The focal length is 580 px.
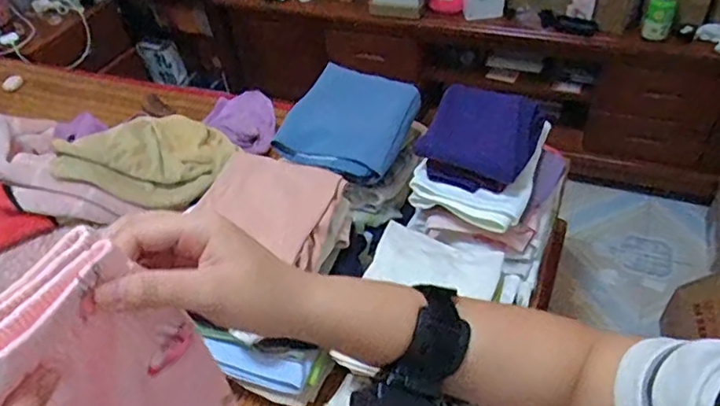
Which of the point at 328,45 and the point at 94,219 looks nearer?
the point at 94,219

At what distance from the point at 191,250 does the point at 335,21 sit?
1.686m

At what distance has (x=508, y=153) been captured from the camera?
1024mm

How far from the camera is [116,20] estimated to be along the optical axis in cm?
239.3

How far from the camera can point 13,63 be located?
181.0 centimetres

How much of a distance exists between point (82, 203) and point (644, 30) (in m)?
1.461

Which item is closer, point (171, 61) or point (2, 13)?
point (2, 13)

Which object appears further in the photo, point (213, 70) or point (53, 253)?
point (213, 70)

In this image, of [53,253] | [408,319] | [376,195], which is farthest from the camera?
[376,195]

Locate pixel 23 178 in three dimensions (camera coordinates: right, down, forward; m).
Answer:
(-0.638, -0.047, 1.096)

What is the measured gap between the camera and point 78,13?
2177 mm

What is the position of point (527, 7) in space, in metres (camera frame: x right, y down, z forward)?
(0.485, -0.567, 1.676)

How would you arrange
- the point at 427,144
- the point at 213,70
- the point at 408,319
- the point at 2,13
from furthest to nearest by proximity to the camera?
the point at 213,70, the point at 2,13, the point at 427,144, the point at 408,319

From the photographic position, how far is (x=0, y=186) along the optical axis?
3.665ft

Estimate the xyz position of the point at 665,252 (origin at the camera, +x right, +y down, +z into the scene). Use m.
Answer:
(0.935, 0.150, 1.768)

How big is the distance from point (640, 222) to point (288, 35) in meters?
1.336

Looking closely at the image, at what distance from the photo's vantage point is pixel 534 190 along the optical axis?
1.070 metres

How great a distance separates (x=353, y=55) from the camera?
6.578 ft

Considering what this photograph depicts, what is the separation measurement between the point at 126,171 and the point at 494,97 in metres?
0.733

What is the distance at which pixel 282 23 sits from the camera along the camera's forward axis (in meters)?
2.005

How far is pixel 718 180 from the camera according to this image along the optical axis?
178.3cm

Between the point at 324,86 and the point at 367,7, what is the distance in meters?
0.678

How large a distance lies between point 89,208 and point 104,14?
1576 mm
